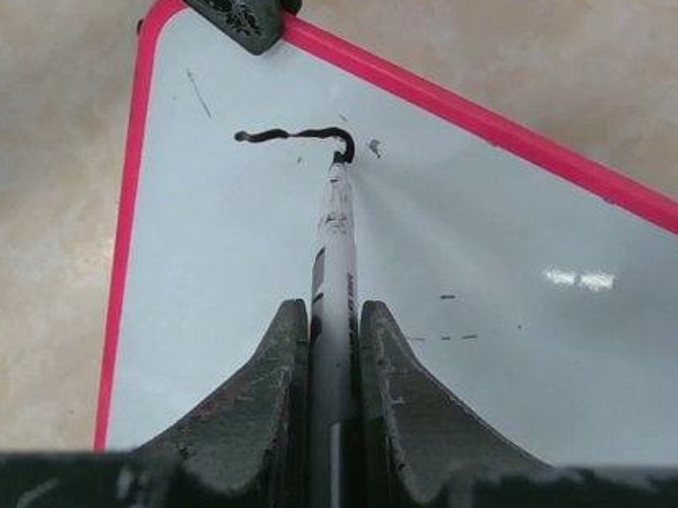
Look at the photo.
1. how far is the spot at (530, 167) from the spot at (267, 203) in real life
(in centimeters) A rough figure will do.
8 cm
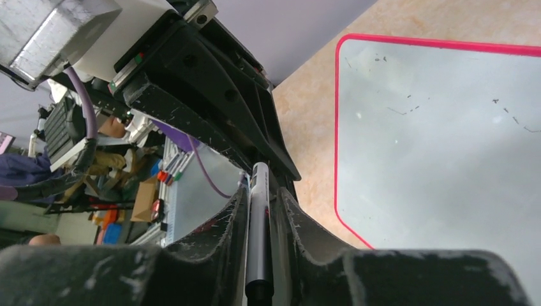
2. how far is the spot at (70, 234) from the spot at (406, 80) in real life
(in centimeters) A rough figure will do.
499 cm
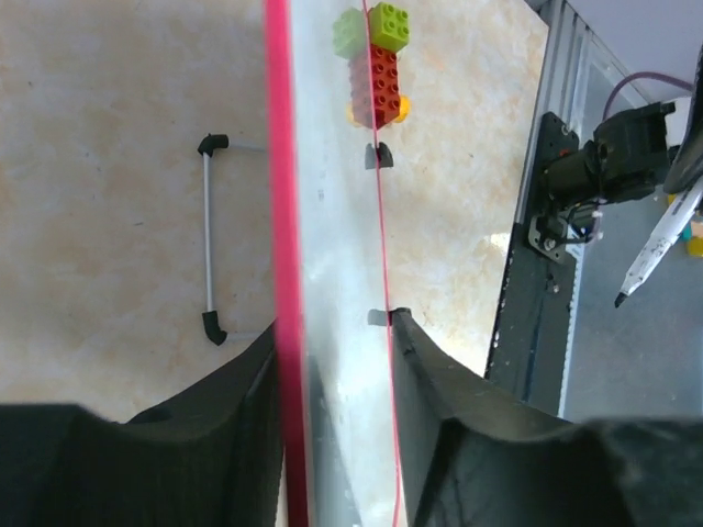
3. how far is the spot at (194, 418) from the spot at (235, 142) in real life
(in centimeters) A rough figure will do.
34 cm
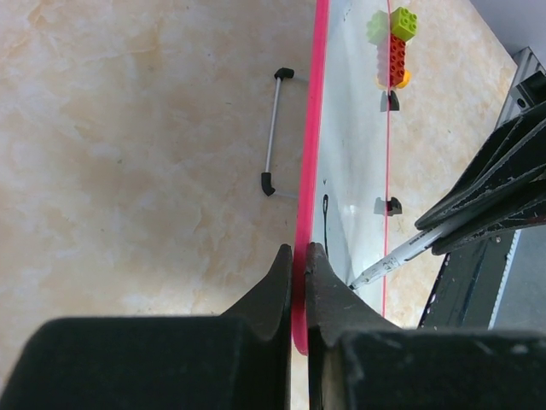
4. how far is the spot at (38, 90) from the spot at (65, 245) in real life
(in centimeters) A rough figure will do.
14 cm
